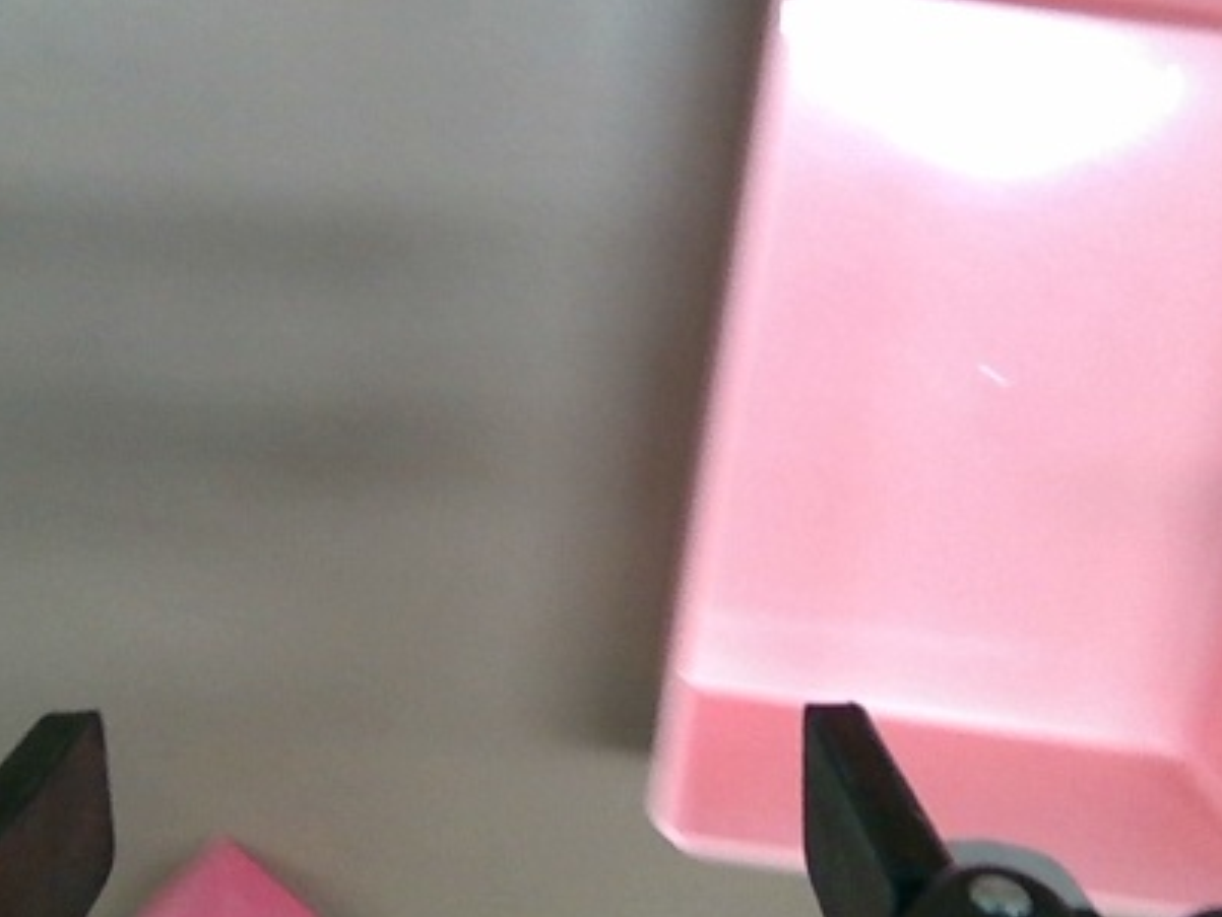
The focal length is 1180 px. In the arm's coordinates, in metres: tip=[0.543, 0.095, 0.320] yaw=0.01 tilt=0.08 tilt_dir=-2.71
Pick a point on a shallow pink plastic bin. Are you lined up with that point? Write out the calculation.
Shallow pink plastic bin: at (1098, 440)
Spot straight below the gripper: (559, 322)
Gap right in the picture ≈ 0.219 m
Gap up in the picture ≈ -0.049 m
Picture right, in the arm's axes = (cos(yaw), sin(yaw)) = (cos(0.01), sin(0.01)) = (1.000, 0.010)
Picture up, in the arm's axes = (-sin(yaw), cos(yaw)) = (-0.010, 1.000)
Move = gap right · picture right + gap up · picture up = 0.219 · (1.000, 0.010) + (-0.049) · (-0.010, 1.000) = (0.219, -0.047) m
New position = tip + move = (0.543, 0.095) + (0.219, -0.047) = (0.762, 0.048) m
Distance to move = √(0.219² + (-0.047)²) = 0.224 m
Lined up (within 0.02 m)? 0.224 ≥ 0.02, so no
